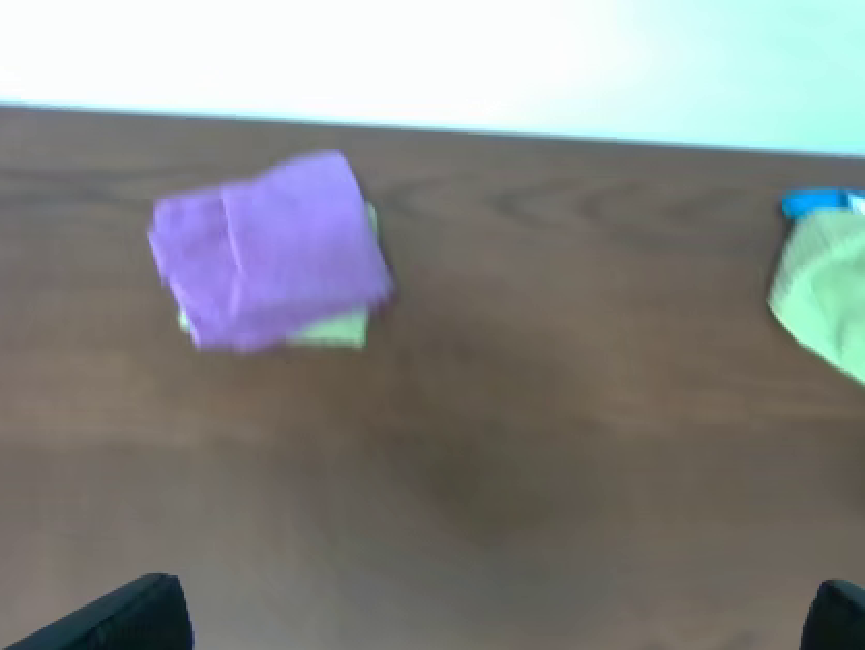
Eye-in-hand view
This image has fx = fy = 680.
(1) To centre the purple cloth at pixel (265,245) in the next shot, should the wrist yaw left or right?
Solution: Left
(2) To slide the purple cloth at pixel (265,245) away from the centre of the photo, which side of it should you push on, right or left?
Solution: Right
